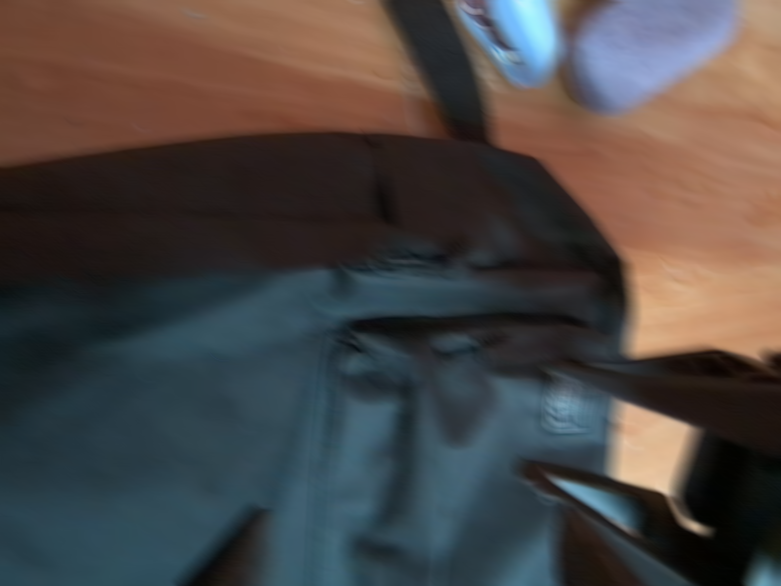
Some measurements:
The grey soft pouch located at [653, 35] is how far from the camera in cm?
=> About 24.4 cm.
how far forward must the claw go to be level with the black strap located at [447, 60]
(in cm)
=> About 19.0 cm.
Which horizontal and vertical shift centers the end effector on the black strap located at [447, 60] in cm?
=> 2.6 cm right, then 10.6 cm up.
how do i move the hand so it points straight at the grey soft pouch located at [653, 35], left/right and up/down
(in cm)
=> 15.8 cm right, then 12.1 cm up.
